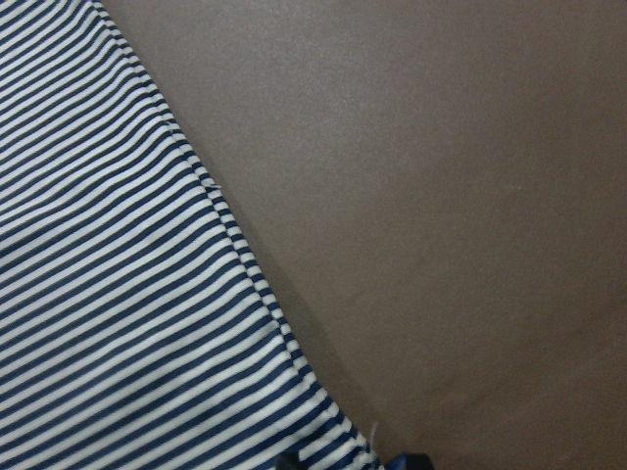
In this image, the depth of pixel (257, 323) is roughly 0.169 meters.
The distance from the camera to pixel (151, 378) is 0.169 meters.
From the look of it, pixel (532, 81) is 0.181 meters from the camera.
The estimated depth of pixel (139, 148) from the camera is 0.196 meters.
The distance from the camera to pixel (333, 343) is 0.168 meters.
The photo places pixel (429, 333) at a depth of 0.163 meters.
distance from pixel (532, 81) to pixel (333, 343) is roughly 0.130 meters
In this image, the depth of pixel (46, 146) is roughly 0.205 meters.
